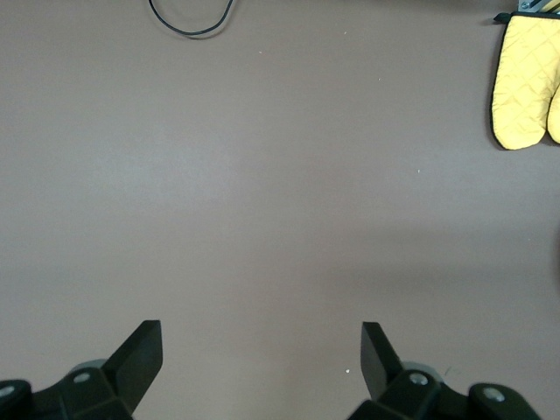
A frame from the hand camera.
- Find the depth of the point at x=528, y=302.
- The camera is 24.6 inches from the point at x=528, y=302.
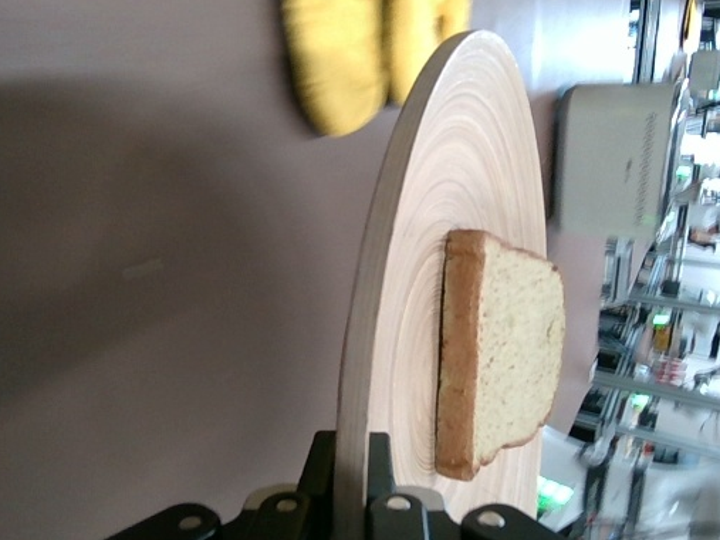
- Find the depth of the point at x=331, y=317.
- The camera is 16.5 inches from the point at x=331, y=317.
